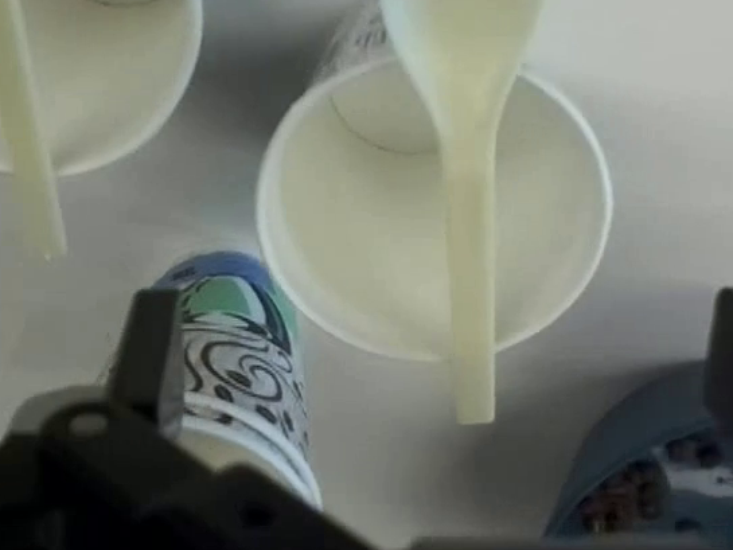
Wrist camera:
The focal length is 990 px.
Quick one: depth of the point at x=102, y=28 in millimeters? I'd estimate 312 mm.
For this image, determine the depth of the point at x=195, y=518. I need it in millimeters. It's roughly 91 mm from the lens.
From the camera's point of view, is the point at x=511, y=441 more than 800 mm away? No.
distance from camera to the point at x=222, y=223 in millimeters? I'd say 378 mm.
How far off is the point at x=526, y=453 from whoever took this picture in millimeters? Roughly 440 mm.
